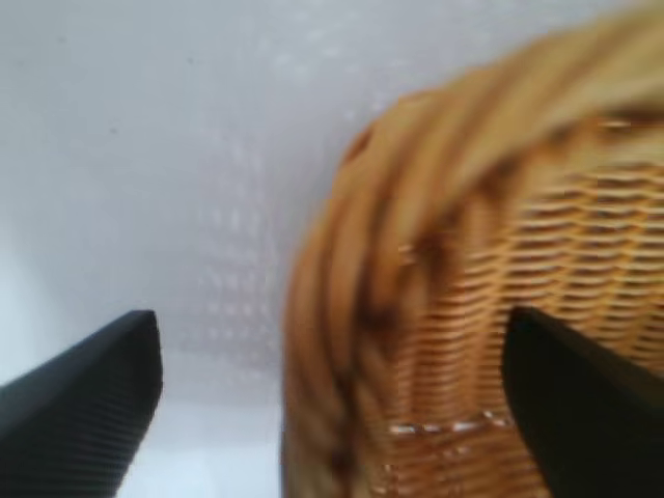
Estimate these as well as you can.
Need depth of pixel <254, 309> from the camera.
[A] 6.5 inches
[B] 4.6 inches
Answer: [A] 6.5 inches
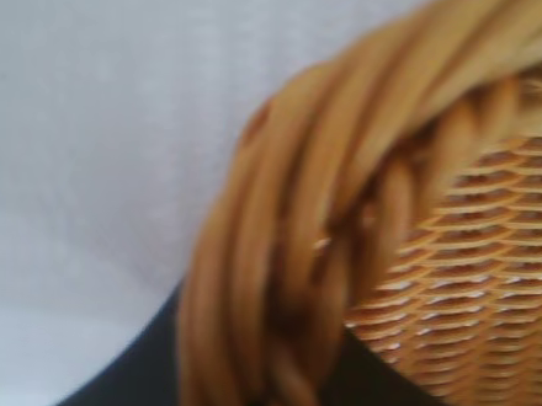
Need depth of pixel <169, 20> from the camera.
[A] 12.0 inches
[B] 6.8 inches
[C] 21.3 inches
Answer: [B] 6.8 inches
